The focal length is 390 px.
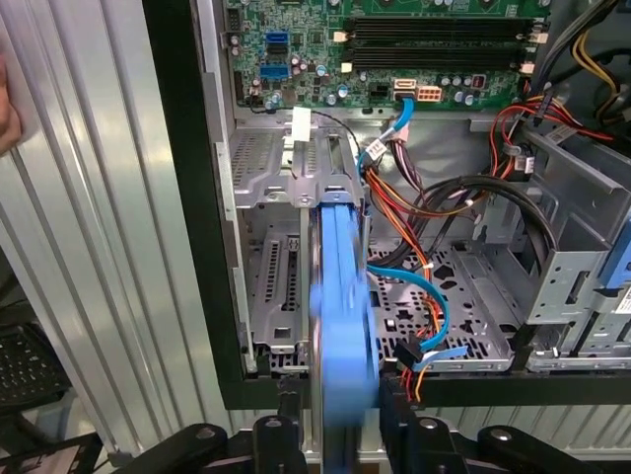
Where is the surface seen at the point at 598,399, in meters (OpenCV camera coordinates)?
(0.221, 0.123, 0.300)

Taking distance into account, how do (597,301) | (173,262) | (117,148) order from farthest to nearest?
1. (173,262)
2. (117,148)
3. (597,301)

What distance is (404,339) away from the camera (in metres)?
0.31

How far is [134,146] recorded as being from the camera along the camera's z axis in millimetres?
367

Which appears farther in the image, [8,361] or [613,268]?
[8,361]

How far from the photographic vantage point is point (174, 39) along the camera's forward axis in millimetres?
162

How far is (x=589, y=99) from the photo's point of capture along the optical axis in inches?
13.44

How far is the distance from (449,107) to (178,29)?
9.75 inches

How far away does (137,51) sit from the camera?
0.33m

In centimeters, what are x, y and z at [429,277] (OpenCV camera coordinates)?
(10.6, 3.4, 36.3)

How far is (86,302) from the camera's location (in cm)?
46.6

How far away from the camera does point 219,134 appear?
0.622 feet

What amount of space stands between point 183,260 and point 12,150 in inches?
7.49

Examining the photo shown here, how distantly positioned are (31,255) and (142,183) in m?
0.17

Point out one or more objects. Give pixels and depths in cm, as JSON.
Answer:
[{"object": "disk", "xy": [340, 316], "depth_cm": 14.8}, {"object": "grey drive cage", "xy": [266, 197], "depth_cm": 22.4}, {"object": "motherboard", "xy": [394, 59], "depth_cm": 30.8}]

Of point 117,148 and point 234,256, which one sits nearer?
point 234,256

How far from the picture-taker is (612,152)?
298 mm

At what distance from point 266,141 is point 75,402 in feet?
2.37
